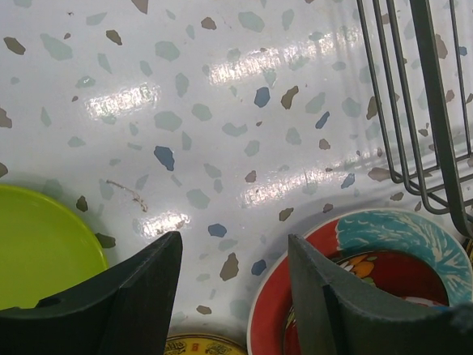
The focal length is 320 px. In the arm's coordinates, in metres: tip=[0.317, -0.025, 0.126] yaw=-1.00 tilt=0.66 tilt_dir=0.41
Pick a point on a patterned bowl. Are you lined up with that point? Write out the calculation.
Patterned bowl: at (396, 230)
Spot straight below the gripper: (221, 189)
Offset right in the image ~ 0.151 m
Offset up in the image ~ -0.037 m
Image right, in the arm's axes = (cos(yaw), sin(yaw)) = (cos(-1.00), sin(-1.00)) = (0.540, -0.841)
Image up, in the arm's axes = (-sin(yaw), cos(yaw)) = (0.841, 0.540)
Move = offset right * image right + offset up * image up = 0.151 * (0.540, -0.841) + (-0.037) * (0.841, 0.540) = (0.050, -0.147) m
Target = tip + move = (0.317, -0.025) + (0.050, -0.147) = (0.367, -0.172) m
Distance to move = sqrt(0.050**2 + (-0.147)**2) = 0.155 m
Lined up (within 0.02 m)? 0.155 >= 0.02, so no
